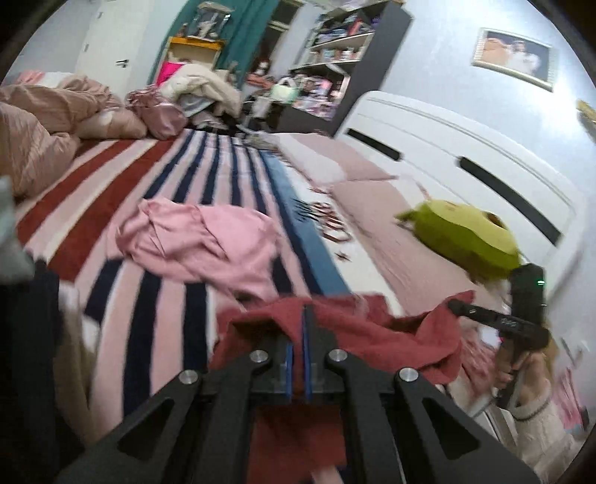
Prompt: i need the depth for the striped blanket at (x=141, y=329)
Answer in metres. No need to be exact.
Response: Close to 0.21 m.

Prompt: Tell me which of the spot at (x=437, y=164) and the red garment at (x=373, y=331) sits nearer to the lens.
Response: The red garment at (x=373, y=331) is closest.

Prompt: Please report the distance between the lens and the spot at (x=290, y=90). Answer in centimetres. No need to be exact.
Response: It's about 150 cm away.

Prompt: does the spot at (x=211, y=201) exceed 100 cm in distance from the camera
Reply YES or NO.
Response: NO

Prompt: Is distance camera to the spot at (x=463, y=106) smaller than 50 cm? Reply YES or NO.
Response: NO

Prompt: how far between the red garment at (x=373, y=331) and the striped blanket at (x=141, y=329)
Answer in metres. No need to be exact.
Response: roughly 0.25 m

